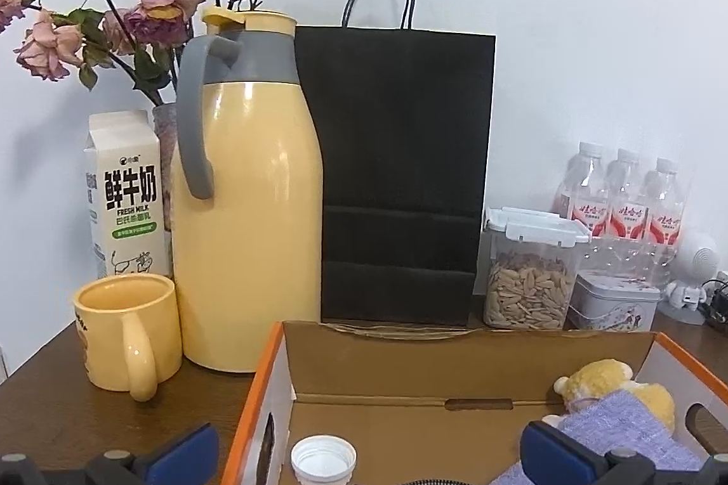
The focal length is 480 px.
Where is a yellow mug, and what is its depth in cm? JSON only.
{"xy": [128, 333], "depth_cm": 32.4}
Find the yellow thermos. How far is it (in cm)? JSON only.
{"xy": [247, 228], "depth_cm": 36.7}
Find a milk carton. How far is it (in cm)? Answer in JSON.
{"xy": [128, 203], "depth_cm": 43.8}
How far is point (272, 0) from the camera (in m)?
0.509
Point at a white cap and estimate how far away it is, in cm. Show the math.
Position in the image: (324, 459)
Opposite edges: (290, 464), (356, 464)
Size in the image = 356 − 290 = 66 px
True size ≈ 4.1 cm
Depth = focal length × true size / size in the image = 480 × 4.1 / 66 = 29.8 cm
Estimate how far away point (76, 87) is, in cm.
54.3
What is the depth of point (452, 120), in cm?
46.2
